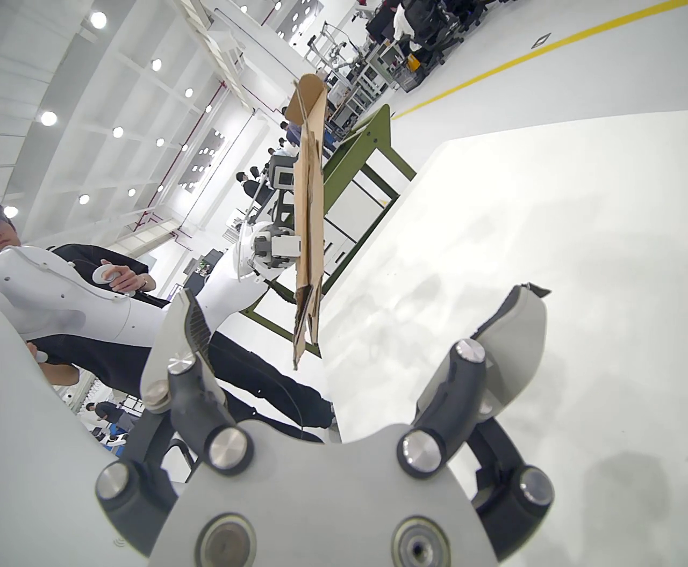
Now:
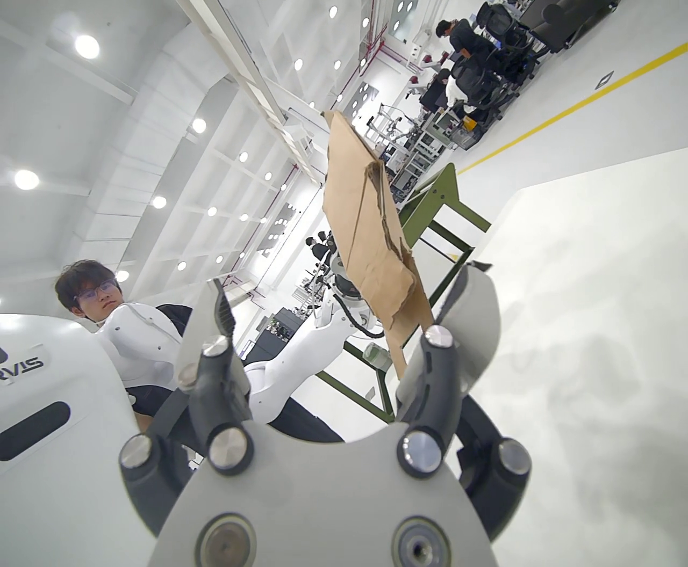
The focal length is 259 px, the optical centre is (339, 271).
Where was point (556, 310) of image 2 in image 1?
[453, 254]
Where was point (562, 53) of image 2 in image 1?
[509, 4]
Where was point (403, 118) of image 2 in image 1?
[347, 44]
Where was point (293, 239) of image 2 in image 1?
[221, 173]
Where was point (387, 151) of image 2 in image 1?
[328, 80]
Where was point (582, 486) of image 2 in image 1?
hidden
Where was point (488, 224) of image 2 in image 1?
[414, 173]
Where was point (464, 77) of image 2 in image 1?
[413, 9]
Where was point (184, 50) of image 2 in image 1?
out of view
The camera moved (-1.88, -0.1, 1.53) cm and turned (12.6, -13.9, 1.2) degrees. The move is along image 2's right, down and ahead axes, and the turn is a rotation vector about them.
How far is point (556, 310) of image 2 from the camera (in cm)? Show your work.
In image 1: (453, 254)
Lens distortion: too large to triangulate
Depth by eye ≈ 33.7 cm
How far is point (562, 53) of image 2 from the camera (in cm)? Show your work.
In image 1: (509, 4)
Lens distortion: too large to triangulate
Depth by eye ≈ 264.4 cm
